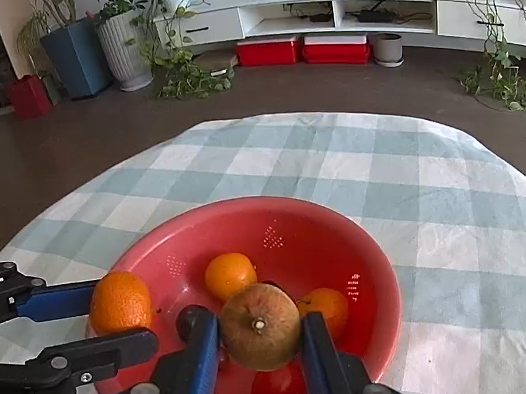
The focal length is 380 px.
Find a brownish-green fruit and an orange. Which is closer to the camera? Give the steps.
Brownish-green fruit: pixel (258, 320), depth ≈ 10.8 cm
Orange: pixel (230, 270), depth ≈ 27.3 cm
Compare the depths: 10.8 < 27.3
Closer: brownish-green fruit
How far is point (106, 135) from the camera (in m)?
1.82
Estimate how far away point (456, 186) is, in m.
0.34
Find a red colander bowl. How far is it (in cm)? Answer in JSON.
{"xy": [299, 245], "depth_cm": 28.6}
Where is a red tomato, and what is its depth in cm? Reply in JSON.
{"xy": [279, 390], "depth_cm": 20.5}
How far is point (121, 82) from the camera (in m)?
2.21
